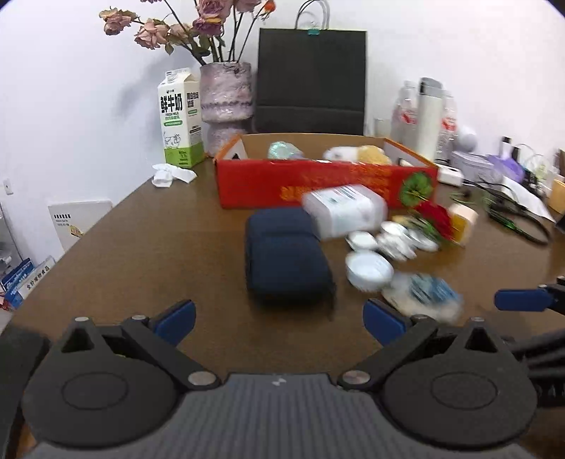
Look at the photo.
Compare the point at (130, 186) with the point at (344, 159): which one is closer to the camera?
a) the point at (130, 186)
b) the point at (344, 159)
b
How much is the distance from the point at (344, 159) to the point at (205, 83)?
a) 0.365 m
b) 0.601 m
a
How far away from the viewer does the point at (418, 132) sit?
a) 0.533 m
b) 3.961 m
c) 2.030 m
d) 1.041 m
a
